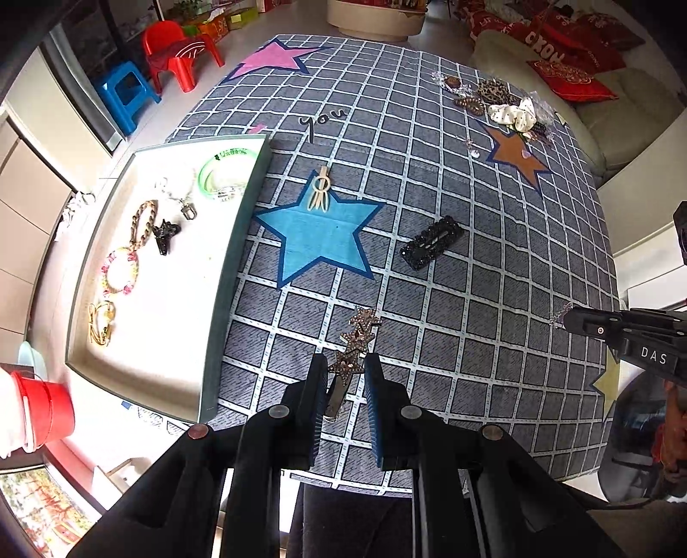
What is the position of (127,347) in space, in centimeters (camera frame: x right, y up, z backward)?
(-22.8, -5.6, -20.2)

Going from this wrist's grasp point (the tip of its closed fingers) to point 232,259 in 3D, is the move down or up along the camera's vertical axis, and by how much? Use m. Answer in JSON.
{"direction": "up", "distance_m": 0.064}

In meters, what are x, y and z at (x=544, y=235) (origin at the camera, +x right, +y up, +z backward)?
(0.263, 0.077, -0.274)

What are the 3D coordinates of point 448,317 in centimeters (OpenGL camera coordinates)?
(9.6, -2.3, -23.8)

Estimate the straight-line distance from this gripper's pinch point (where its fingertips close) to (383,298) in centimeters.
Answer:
11.6

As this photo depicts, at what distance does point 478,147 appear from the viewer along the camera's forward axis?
305 mm

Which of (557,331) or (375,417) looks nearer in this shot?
(375,417)

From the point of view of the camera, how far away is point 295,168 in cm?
26.9

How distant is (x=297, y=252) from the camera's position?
0.802 feet

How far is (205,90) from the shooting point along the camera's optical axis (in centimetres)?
106.1

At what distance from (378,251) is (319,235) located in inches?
2.33

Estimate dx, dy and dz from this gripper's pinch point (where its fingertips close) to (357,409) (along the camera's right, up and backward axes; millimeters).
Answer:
(10, -64, -81)

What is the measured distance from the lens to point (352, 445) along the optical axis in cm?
20.1

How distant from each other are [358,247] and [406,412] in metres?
0.193

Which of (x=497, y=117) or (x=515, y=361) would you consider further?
(x=497, y=117)

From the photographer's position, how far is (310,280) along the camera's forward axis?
0.782 ft

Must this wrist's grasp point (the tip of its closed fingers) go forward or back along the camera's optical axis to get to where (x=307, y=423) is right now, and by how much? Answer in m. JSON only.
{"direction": "back", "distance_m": 0.058}

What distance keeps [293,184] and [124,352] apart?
0.259 metres

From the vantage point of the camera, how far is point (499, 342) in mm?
234

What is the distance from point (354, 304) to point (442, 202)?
0.155 meters

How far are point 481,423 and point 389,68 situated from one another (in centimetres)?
55.6

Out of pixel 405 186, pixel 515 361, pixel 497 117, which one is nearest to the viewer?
pixel 515 361

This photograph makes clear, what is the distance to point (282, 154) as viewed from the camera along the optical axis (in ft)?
0.899

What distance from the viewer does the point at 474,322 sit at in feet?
0.780

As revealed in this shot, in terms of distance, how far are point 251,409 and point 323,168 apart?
24.9 cm

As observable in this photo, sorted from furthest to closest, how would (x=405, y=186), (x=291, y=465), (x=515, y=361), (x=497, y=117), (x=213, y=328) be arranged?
(x=497, y=117), (x=405, y=186), (x=515, y=361), (x=213, y=328), (x=291, y=465)

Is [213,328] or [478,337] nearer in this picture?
[213,328]
